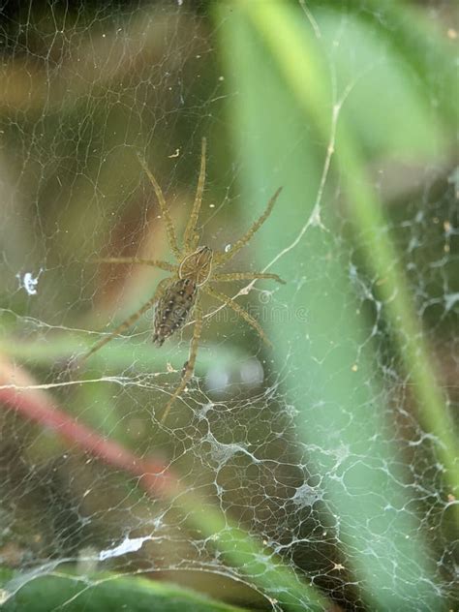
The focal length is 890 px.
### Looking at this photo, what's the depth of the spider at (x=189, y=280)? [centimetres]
In camera coordinates, the spider at (x=189, y=280) has a depth of 9.6 cm.

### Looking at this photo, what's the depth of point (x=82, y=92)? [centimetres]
In camera coordinates, point (x=82, y=92) has a depth of 9.3 cm.

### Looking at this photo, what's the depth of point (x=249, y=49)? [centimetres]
In camera coordinates, point (x=249, y=49) has a depth of 9.1 cm.

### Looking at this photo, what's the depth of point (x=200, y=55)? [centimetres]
In camera coordinates, point (x=200, y=55) has a depth of 9.1 cm.

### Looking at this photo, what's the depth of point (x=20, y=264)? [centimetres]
In camera coordinates, point (x=20, y=264) has a depth of 9.6 cm.

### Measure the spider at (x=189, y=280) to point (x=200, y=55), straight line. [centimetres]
Measured in 3D, the distance from the spider at (x=189, y=280) to point (x=200, y=55) is 2.4 cm.

